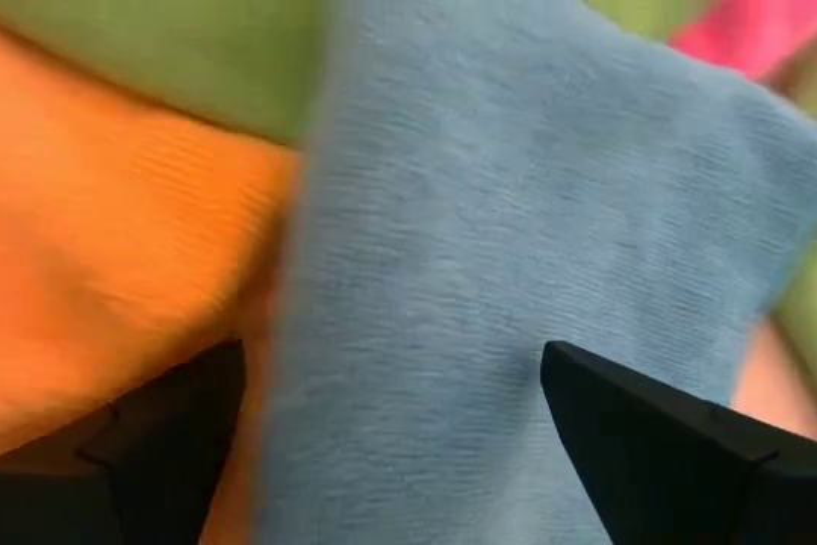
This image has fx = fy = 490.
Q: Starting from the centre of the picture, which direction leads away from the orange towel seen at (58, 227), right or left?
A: right
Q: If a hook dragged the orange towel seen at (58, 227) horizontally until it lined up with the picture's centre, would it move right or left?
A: right
